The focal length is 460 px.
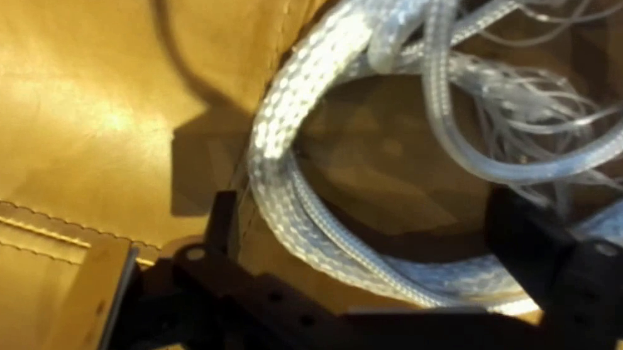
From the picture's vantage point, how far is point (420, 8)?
0.129 meters

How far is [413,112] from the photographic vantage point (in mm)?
156

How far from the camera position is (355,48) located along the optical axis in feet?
0.438

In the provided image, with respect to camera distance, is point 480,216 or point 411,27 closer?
point 411,27

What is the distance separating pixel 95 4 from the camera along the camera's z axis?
0.136m

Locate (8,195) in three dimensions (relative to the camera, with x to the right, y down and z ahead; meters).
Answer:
(-0.107, 0.007, 0.156)

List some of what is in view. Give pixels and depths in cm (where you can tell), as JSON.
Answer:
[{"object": "whitish braided cord", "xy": [283, 127]}, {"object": "tan leather chair seat", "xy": [37, 90], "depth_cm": 14.6}]

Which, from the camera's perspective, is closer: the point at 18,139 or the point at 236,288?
the point at 236,288

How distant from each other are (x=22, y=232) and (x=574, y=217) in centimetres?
19.7

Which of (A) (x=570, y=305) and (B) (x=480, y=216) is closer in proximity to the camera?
(A) (x=570, y=305)

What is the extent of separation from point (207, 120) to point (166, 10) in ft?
0.123

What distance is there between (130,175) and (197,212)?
0.027 m

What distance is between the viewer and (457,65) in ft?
0.481

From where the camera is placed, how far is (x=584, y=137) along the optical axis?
15.6cm

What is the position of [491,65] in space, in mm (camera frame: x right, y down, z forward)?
(57, -35, 149)

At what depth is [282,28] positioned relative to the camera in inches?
5.49

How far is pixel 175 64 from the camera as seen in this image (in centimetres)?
14.5

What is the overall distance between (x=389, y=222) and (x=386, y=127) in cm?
3.7
